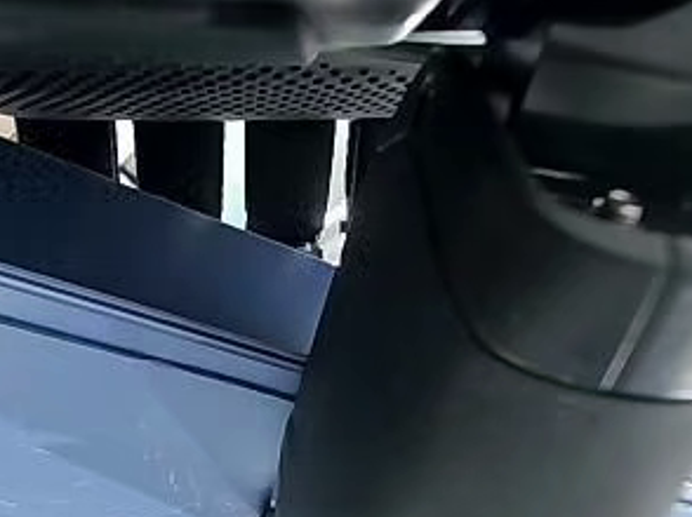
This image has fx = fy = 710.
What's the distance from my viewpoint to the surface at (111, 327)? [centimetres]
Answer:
8.8
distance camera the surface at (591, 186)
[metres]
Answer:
0.065
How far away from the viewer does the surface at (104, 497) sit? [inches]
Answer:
4.5
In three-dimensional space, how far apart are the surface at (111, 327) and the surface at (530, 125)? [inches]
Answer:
2.2
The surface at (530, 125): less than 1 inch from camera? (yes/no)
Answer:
no
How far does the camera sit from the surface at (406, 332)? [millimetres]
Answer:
70
